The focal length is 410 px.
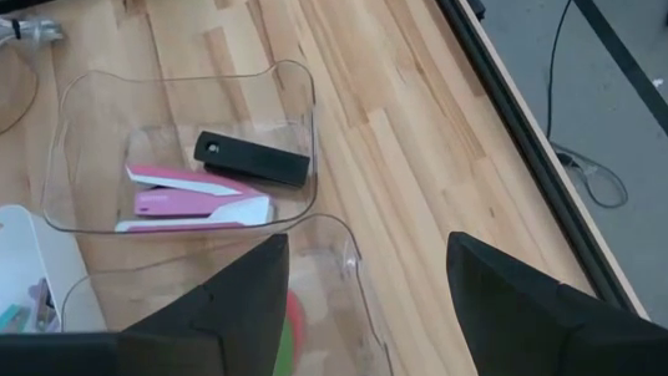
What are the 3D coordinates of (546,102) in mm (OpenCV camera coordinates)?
(755, -303, 1424)

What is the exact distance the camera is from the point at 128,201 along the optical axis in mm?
475

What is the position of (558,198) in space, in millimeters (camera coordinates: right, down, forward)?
(255, 12, 457)

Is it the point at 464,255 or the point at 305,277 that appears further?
the point at 305,277

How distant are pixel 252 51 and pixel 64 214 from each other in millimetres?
306

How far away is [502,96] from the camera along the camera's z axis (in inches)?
19.62

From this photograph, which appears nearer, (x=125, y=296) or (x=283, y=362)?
(x=283, y=362)

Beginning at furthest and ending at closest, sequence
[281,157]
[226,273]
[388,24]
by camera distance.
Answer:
[388,24] → [281,157] → [226,273]

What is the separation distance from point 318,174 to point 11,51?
424 mm

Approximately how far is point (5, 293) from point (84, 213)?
0.369ft

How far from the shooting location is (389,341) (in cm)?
42.5

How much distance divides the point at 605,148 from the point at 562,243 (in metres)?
1.147

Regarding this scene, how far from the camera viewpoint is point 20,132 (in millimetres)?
506

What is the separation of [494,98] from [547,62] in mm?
1186

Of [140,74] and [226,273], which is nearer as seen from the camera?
[226,273]

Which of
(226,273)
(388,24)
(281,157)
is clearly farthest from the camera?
(388,24)

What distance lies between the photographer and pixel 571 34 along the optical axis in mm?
1514

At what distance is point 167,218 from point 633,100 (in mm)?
1624

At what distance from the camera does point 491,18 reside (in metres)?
1.545

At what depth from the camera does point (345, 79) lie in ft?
1.718

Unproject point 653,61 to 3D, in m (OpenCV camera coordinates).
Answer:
(1.177, -0.466, 1.467)

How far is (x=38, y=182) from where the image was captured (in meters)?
0.484

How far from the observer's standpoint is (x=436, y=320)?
43.1 centimetres
